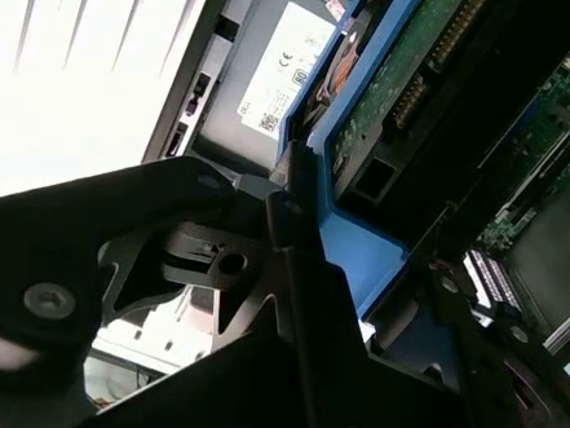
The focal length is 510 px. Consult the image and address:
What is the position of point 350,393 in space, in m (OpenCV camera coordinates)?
(0.009, 0.026, 0.071)

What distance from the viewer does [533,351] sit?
0.359 feet

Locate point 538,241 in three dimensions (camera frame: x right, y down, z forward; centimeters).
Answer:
(24.7, 2.6, 48.5)

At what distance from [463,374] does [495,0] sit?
7.6 cm

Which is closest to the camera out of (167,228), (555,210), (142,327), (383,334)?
(167,228)

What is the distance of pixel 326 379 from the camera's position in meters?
0.071

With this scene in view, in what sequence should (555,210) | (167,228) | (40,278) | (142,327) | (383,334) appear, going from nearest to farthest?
1. (40,278)
2. (167,228)
3. (383,334)
4. (555,210)
5. (142,327)

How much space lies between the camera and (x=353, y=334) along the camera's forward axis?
0.272 feet

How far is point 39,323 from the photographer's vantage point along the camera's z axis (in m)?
0.066

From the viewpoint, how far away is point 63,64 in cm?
47.0

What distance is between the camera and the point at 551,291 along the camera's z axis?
1.386 feet

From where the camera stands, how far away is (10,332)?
6.4cm

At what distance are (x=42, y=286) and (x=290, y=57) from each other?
256mm

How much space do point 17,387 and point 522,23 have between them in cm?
11.1

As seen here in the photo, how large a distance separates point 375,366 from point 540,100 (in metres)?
0.436

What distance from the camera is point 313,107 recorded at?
0.209m

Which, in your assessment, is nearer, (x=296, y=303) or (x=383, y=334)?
(x=296, y=303)

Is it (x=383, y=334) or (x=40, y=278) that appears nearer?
(x=40, y=278)

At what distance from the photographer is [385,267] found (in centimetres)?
13.0

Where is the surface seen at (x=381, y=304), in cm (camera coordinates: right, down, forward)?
(2.5, 2.3, 13.1)

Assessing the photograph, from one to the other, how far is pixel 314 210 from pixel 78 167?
0.452 meters

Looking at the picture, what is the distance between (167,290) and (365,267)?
0.169 ft

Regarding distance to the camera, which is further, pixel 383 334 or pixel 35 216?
pixel 383 334
